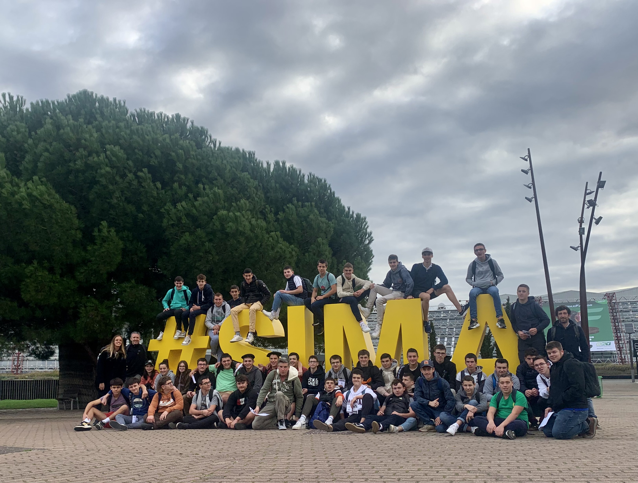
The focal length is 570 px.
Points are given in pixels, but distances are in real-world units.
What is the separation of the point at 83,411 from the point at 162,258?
593 centimetres

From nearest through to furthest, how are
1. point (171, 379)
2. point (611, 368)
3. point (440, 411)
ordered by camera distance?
point (440, 411), point (171, 379), point (611, 368)

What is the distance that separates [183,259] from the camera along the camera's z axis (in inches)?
695

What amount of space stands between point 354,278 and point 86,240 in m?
8.92

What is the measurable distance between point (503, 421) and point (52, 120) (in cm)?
1538

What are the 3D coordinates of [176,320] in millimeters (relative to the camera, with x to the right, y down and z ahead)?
(-3729, 2074, 14820)

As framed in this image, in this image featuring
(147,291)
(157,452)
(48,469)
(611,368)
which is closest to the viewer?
(48,469)

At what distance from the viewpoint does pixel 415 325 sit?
12.0 meters

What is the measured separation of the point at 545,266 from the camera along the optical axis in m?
23.8

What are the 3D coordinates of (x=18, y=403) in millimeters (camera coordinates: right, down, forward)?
(-13097, 7034, 24688)

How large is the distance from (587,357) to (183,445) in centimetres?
695

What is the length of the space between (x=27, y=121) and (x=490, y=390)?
53.2ft

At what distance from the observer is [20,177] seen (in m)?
17.2

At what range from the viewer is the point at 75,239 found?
16.2 metres

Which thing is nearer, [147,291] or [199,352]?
[199,352]

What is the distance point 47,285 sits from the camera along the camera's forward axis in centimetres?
1541

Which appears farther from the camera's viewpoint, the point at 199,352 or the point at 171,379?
the point at 199,352

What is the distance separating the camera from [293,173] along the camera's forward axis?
22.7m

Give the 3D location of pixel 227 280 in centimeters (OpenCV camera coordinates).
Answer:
(-293, 125, 1816)

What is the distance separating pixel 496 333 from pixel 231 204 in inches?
409

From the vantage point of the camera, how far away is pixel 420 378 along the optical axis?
9.79m

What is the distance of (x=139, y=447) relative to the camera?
8.13 m
